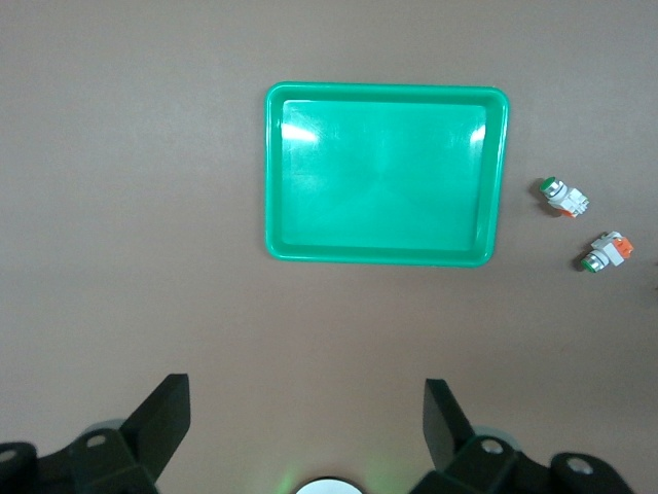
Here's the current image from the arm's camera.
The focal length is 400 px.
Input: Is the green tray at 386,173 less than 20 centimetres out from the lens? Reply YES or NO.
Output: NO
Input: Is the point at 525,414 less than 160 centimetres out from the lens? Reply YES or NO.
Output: YES
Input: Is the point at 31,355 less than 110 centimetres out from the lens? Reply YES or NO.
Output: YES
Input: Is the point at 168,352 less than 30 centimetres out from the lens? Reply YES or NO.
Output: NO
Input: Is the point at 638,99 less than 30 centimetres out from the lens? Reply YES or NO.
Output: NO
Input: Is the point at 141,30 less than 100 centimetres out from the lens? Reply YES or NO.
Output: YES
